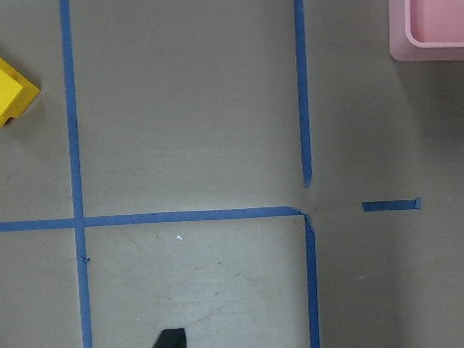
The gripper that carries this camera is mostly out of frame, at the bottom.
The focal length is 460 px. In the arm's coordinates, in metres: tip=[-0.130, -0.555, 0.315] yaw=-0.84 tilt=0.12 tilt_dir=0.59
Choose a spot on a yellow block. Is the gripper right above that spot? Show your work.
Yellow block: at (5, 93)
Going straight down, the gripper lands at: (305, 227)
Gap right in the picture ~ -0.287 m
Gap up in the picture ~ 0.139 m
Picture right, in the arm's axes = (cos(yaw), sin(yaw)) = (cos(-0.84), sin(-0.84)) = (0.667, -0.745)
Picture up, in the arm's axes = (-sin(yaw), cos(yaw)) = (0.745, 0.667)
Move = gap right * picture right + gap up * picture up = -0.287 * (0.667, -0.745) + 0.139 * (0.745, 0.667) = (-0.088, 0.307) m
New position = tip + move = (-0.130, -0.555) + (-0.088, 0.307) = (-0.218, -0.248) m
Distance to move = sqrt((-0.088)**2 + 0.307**2) = 0.319 m
Lined up (within 0.02 m)? 0.319 >= 0.02, so no
